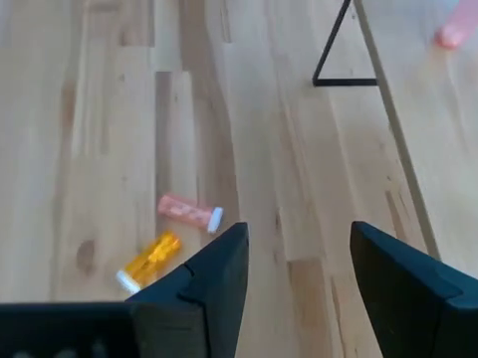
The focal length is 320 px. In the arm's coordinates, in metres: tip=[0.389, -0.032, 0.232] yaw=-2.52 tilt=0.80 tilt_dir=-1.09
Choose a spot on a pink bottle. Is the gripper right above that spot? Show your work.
Pink bottle: pixel (188, 211)
Where the gripper would land: (250, 295)
Offset right in the image ≈ -0.069 m
Offset up in the image ≈ 0.081 m
Image right, in the arm's axes = (cos(yaw), sin(yaw)) = (cos(-2.52), sin(-2.52)) = (-0.813, -0.582)
Image up, in the arm's axes = (-sin(yaw), cos(yaw)) = (0.582, -0.813)
Move = offset right × image right + offset up × image up = -0.069 × (-0.813, -0.582) + 0.081 × (0.582, -0.813) = (0.103, -0.026) m
New position = tip + move = (0.389, -0.032) + (0.103, -0.026) = (0.492, -0.058) m
Distance to move = √(0.103² + (-0.026)²) = 0.106 m
Lined up (within 0.02 m)? 0.106 ≥ 0.02, so no
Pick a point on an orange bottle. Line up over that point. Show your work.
Orange bottle: pixel (148, 261)
Where the gripper would land: (250, 295)
Offset right in the image ≈ -0.100 m
Offset up in the image ≈ 0.027 m
Image right, in the arm's axes = (cos(yaw), sin(yaw)) = (cos(-2.52), sin(-2.52)) = (-0.813, -0.582)
Image up, in the arm's axes = (-sin(yaw), cos(yaw)) = (0.582, -0.813)
Move = offset right × image right + offset up × image up = -0.100 × (-0.813, -0.582) + 0.027 × (0.582, -0.813) = (0.097, 0.036) m
New position = tip + move = (0.389, -0.032) + (0.097, 0.036) = (0.486, 0.004) m
Distance to move = √(0.097² + 0.036²) = 0.103 m
Lined up before moving (within 0.02 m)? 0.103 ≥ 0.02, so no
